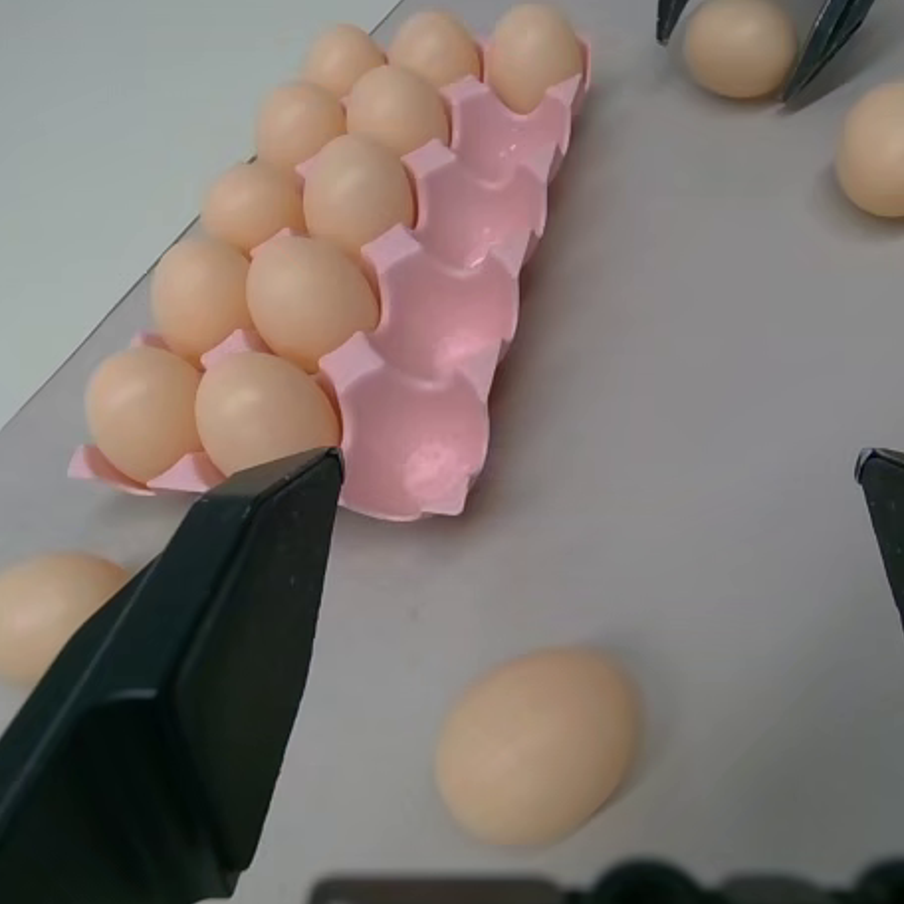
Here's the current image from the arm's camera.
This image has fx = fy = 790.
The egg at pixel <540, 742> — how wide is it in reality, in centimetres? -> 4.8
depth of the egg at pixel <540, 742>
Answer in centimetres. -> 16.1
